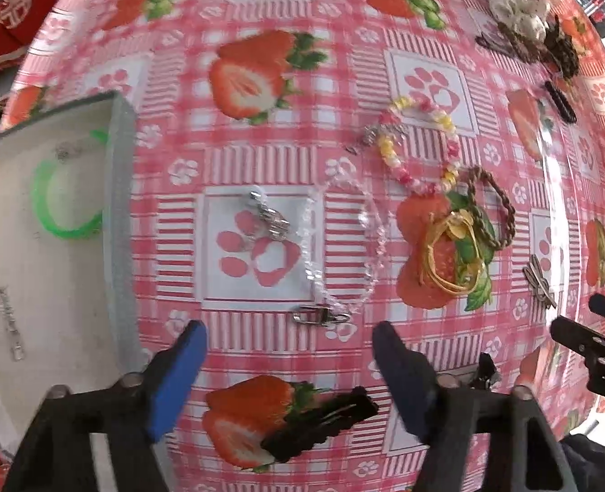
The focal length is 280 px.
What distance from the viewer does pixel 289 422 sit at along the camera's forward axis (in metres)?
0.16

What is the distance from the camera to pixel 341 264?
0.543ft

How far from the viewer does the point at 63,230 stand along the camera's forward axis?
0.13 m

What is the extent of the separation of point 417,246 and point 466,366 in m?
0.10

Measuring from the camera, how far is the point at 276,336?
0.527 feet

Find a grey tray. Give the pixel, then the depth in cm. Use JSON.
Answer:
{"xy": [122, 195], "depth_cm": 14.2}

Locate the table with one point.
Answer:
(530,32)

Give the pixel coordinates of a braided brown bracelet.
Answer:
(494,209)

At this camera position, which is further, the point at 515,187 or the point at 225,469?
the point at 515,187

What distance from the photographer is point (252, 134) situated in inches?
6.46

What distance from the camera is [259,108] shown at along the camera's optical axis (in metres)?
0.17

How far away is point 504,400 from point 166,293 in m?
0.18

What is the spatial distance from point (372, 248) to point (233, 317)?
3.68 inches

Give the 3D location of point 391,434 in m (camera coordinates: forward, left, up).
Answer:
(0.166, -0.068, -0.138)

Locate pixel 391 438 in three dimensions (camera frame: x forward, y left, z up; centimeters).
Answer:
(16.5, -6.9, -14.3)

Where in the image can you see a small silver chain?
(9, 322)

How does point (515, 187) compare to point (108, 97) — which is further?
point (515, 187)

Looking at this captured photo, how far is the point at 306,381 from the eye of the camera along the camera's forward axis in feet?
0.53

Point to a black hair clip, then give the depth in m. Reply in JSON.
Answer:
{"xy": [322, 422], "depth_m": 0.157}

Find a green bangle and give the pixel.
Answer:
(59, 225)

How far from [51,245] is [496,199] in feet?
1.09

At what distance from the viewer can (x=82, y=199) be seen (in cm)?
14.6
